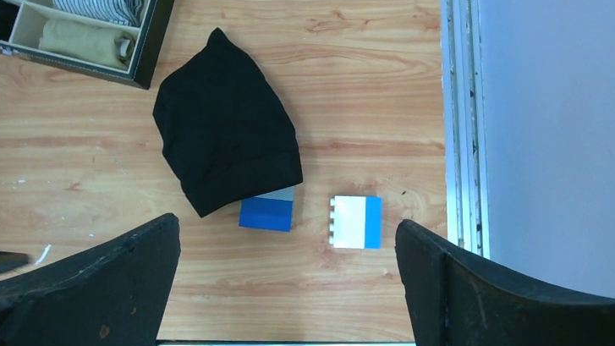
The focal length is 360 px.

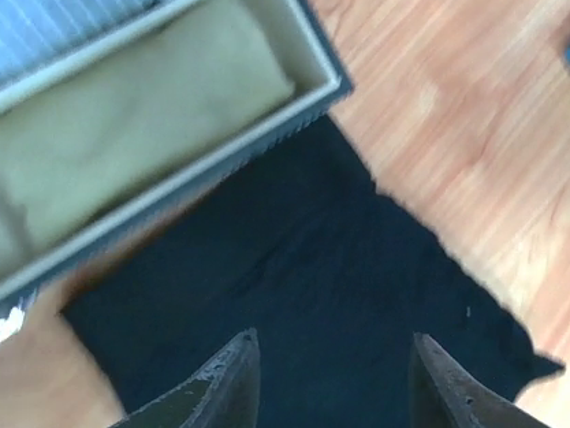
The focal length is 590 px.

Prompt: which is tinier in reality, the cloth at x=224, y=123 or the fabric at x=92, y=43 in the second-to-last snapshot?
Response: the fabric

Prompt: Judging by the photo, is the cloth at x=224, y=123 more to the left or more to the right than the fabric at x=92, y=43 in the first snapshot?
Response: right

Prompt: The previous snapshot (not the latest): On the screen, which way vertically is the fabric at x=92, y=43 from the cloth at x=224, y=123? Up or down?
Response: up

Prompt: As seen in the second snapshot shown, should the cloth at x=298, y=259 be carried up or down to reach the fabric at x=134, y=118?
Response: up

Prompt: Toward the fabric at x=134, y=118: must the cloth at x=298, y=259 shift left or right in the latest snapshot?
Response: left

